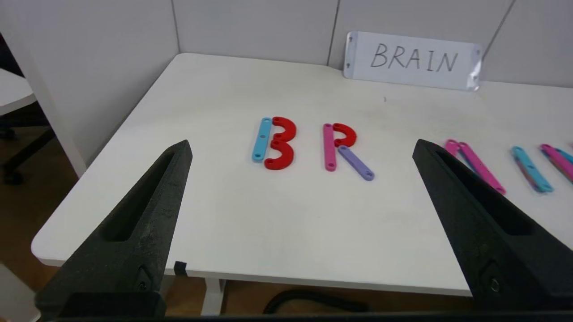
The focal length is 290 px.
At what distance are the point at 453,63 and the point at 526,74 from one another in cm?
23.5

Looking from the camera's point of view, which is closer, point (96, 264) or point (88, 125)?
point (96, 264)

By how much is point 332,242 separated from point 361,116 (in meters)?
0.317

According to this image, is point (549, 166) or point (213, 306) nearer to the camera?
point (549, 166)

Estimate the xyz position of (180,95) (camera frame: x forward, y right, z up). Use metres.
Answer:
(0.617, -0.221, 0.137)

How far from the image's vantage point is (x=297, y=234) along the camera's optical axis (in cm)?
38.3

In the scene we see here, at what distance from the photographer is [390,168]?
492mm

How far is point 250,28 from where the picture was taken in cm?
73.5

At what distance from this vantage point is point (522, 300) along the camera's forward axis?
0.068 metres

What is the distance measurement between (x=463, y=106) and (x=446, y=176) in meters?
0.688

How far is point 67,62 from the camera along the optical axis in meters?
0.441

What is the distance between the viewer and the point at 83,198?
39.9 cm

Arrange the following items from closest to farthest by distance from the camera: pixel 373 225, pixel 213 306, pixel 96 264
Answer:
pixel 96 264 < pixel 373 225 < pixel 213 306

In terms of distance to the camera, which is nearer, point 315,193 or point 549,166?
point 315,193

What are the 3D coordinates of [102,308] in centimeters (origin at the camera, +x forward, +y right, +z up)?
(6.0, -3.8, -3.2)

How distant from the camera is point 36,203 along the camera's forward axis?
122.6 cm

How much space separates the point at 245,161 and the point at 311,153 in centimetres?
11.7

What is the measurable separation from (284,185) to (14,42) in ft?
1.323

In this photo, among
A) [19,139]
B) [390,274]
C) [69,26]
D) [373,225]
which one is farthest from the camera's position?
[19,139]

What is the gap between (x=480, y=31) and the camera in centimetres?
71.0

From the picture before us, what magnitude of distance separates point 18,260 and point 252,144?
113.4 centimetres

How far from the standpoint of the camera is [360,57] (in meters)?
0.728

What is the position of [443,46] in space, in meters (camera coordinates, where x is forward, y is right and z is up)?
(0.721, 0.403, 0.283)
